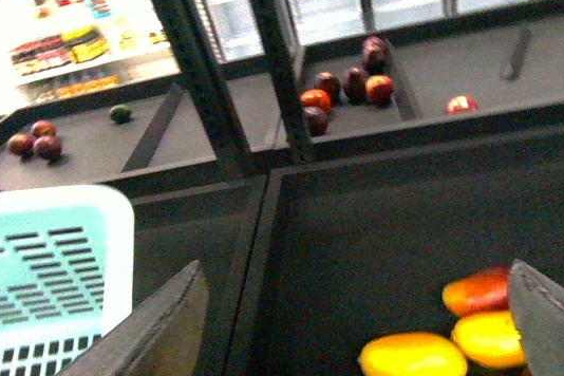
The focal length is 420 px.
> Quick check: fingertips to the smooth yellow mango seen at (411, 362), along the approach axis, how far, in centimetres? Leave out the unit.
23.4
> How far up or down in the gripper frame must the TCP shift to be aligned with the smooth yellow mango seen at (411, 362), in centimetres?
down: 35.4
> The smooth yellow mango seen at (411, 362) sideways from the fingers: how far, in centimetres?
right: 10.3
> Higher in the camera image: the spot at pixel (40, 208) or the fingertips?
the spot at pixel (40, 208)
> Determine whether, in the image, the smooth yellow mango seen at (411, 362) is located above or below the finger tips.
below
